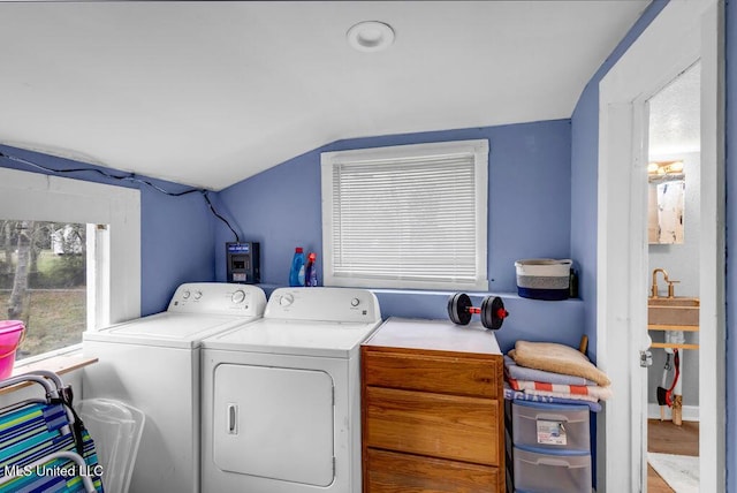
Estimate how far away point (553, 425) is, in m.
1.652
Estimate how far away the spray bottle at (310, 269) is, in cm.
254.3
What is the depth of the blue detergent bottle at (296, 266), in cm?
253.7
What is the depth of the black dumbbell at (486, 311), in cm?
198.9
